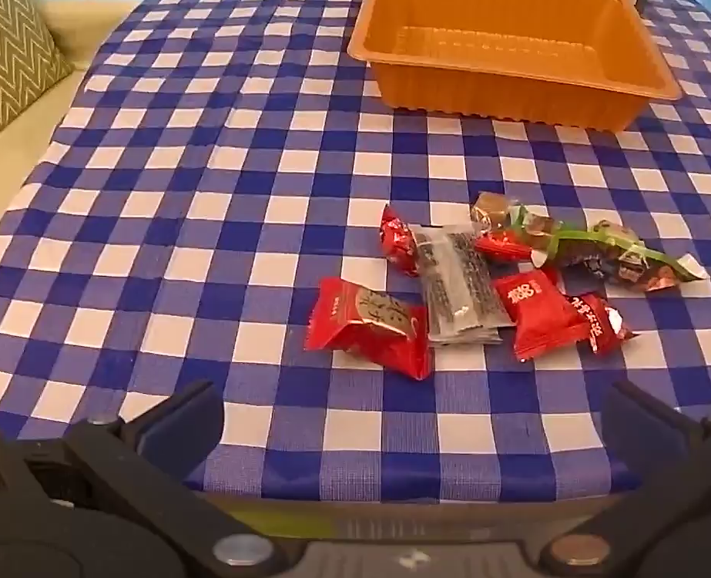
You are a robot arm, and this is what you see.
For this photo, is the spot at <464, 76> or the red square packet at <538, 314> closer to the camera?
the red square packet at <538, 314>
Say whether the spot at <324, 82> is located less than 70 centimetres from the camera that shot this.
yep
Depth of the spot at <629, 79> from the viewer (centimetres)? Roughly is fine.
47 centimetres
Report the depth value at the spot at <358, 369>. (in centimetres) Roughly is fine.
32 centimetres
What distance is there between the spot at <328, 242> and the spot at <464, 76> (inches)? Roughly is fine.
7 inches
